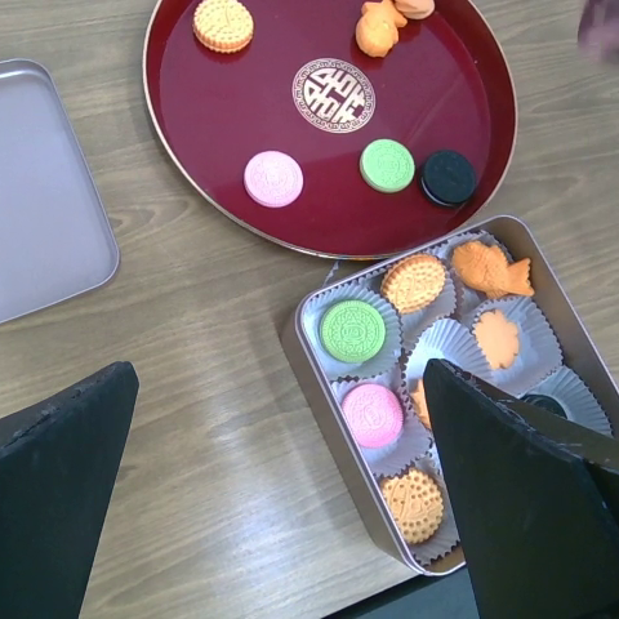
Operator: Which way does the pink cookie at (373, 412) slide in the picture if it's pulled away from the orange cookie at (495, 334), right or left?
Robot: left
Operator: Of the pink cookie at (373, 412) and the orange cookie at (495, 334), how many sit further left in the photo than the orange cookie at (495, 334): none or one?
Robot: one
